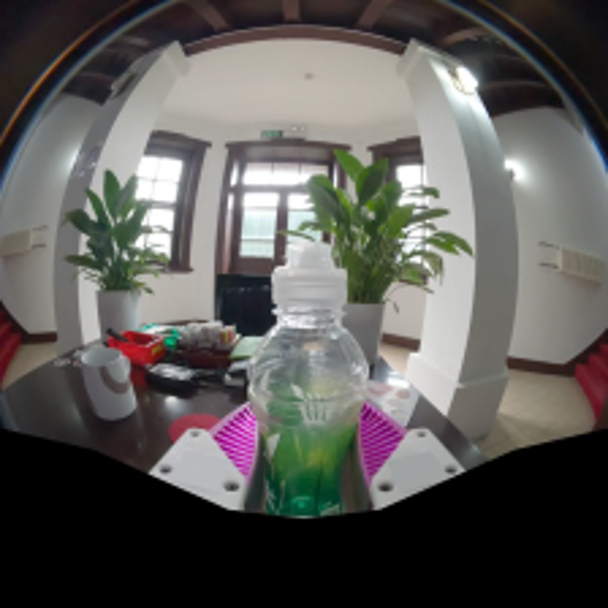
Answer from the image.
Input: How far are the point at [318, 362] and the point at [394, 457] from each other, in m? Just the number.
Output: 0.049
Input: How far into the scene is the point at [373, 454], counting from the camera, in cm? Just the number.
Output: 7.7
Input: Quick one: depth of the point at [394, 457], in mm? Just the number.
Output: 70
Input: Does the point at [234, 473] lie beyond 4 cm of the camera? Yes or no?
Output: Yes
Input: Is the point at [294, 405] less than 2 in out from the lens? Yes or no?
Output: No
